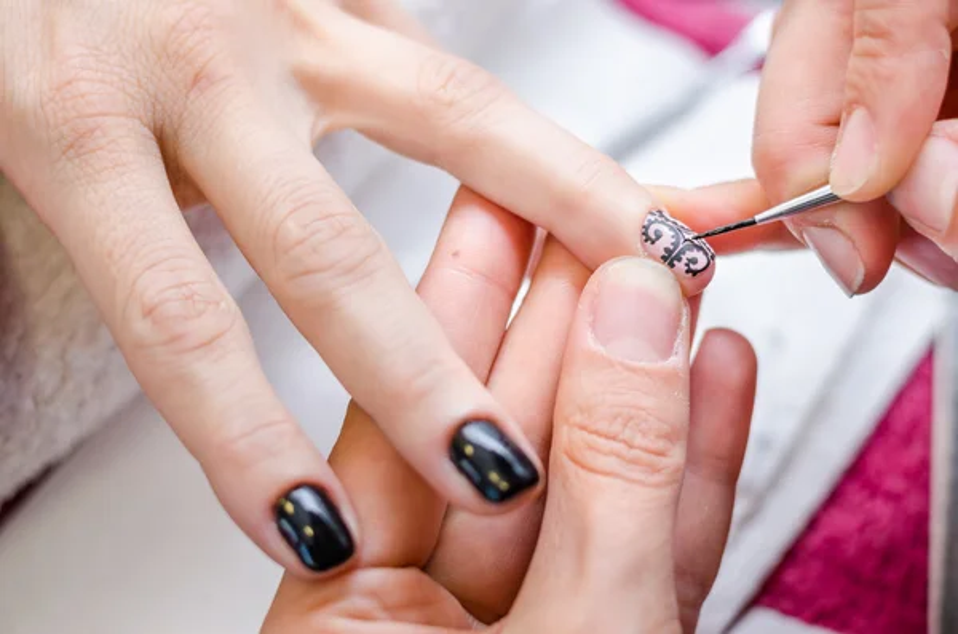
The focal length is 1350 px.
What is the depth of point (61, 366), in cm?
21.4
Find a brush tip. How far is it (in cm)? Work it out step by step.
Location: (725, 229)
Opposite edges: (692, 238), (754, 221)
Size in pixels = sqrt((754 - 692)^2 + (238 - 221)^2) = 64 px
Real size ≈ 1.0 cm
Distance from the camera = focal length * real size / size in pixels = 1350 * 1.0 / 64 = 21.1 cm
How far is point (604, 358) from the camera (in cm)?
18.6
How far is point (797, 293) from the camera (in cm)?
25.5
